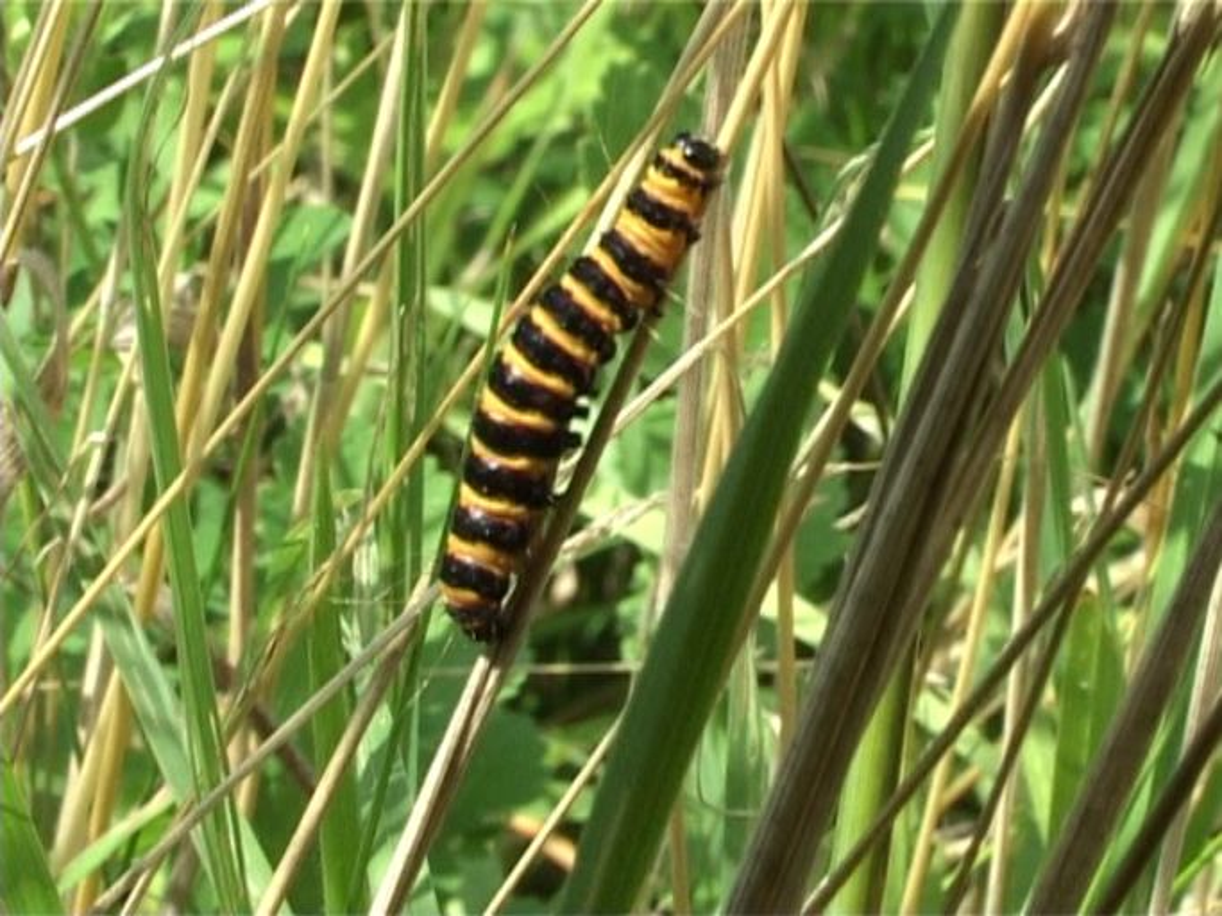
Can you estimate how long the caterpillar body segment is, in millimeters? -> 26 millimeters
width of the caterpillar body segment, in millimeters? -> 5 millimeters
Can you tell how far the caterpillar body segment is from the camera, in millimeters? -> 166 millimeters
